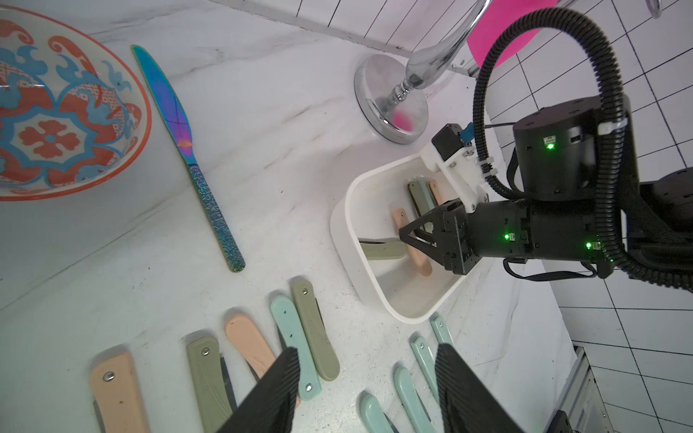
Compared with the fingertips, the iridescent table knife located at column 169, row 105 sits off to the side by 18.2 centimetres left.
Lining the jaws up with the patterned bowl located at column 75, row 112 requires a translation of 22.1 centimetres left and 7.1 centimetres up.
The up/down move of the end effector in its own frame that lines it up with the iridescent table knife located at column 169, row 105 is 7.3 centimetres up.
